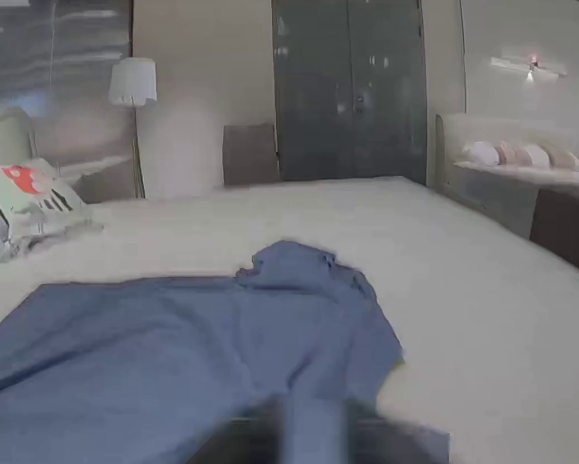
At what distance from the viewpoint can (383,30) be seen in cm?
257.4

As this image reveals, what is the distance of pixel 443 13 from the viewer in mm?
2473

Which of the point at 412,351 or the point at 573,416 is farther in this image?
the point at 412,351

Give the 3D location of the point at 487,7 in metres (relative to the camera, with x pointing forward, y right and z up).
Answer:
(2.388, 1.981, 2.426)

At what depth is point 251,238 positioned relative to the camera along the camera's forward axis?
70.7 centimetres

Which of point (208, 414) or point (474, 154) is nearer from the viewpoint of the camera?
point (208, 414)

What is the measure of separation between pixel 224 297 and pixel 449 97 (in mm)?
3164

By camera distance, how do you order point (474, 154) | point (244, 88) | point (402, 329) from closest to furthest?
point (402, 329)
point (474, 154)
point (244, 88)

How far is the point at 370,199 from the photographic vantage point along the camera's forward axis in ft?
3.414

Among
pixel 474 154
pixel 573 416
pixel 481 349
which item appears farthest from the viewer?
pixel 474 154

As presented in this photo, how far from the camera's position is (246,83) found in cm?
274.0

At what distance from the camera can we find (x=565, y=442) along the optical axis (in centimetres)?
15.0

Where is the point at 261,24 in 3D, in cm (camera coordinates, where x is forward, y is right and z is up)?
(258.5, -29.8, 192.1)

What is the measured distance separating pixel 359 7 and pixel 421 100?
109.1 centimetres

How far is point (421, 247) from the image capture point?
23.07 inches

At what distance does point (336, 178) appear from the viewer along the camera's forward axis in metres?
2.997

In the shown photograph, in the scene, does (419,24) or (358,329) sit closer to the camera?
(358,329)

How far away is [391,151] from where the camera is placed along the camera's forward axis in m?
2.914

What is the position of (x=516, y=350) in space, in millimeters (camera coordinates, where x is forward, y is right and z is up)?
(272, 246, -126)

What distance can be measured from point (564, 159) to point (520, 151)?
596 millimetres

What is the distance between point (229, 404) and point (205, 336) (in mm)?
114

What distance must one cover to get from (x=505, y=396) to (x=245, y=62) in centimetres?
306.5

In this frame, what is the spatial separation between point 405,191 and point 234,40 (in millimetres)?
2388
